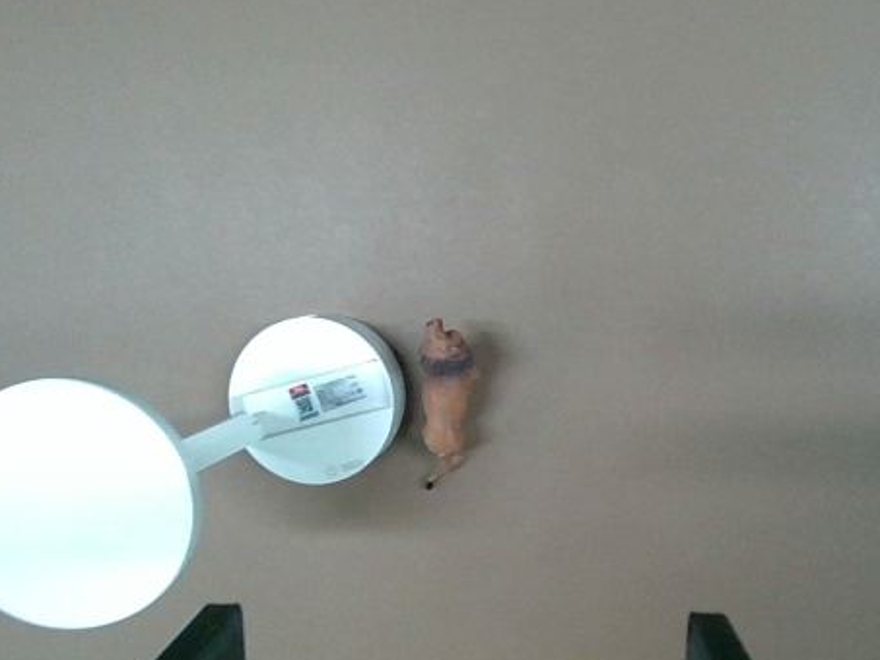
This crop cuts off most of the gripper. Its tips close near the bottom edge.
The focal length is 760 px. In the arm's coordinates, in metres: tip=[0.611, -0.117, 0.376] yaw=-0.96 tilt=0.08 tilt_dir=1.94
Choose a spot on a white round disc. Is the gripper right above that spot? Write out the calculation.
White round disc: pixel (65, 488)
Going straight down, the gripper lands at: (541, 420)
Offset right in the picture ≈ -0.206 m
Offset up in the picture ≈ 0.002 m
Picture right, in the arm's axes = (cos(yaw), sin(yaw)) = (cos(-0.96), sin(-0.96)) = (0.574, -0.819)
Picture up, in the arm's axes = (-sin(yaw), cos(yaw)) = (0.819, 0.574)
Move = offset right × picture right + offset up × picture up = -0.206 × (0.574, -0.819) + 0.002 × (0.819, 0.574) = (-0.117, 0.170) m
Target = tip + move = (0.611, -0.117) + (-0.117, 0.170) = (0.494, 0.053) m
Distance to move = √((-0.117)² + 0.170²) = 0.206 m
Lined up (within 0.02 m)? 0.206 ≥ 0.02, so no
